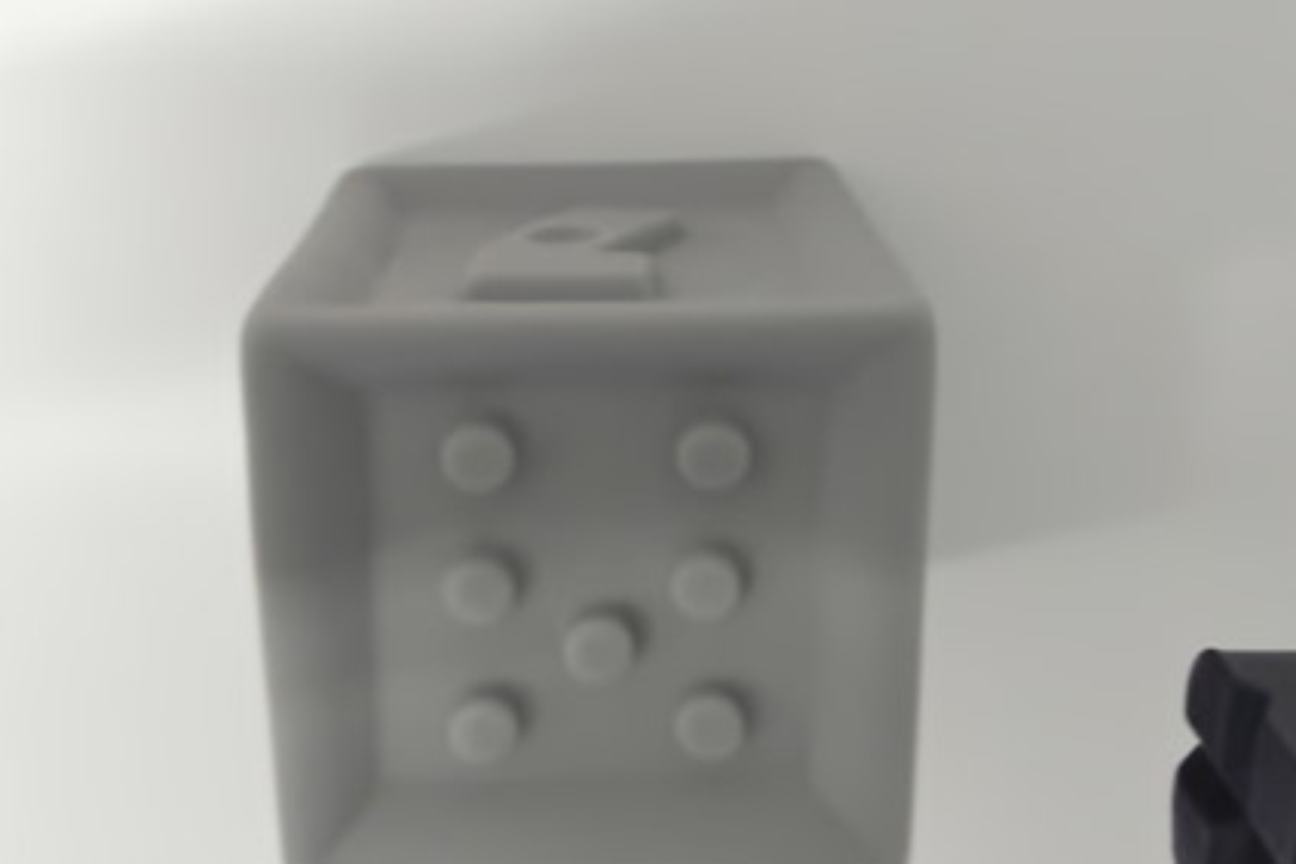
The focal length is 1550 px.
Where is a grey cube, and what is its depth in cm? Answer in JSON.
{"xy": [592, 415], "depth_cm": 12.4}
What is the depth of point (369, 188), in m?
0.16
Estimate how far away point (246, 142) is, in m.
0.17
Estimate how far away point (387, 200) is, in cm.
16.1
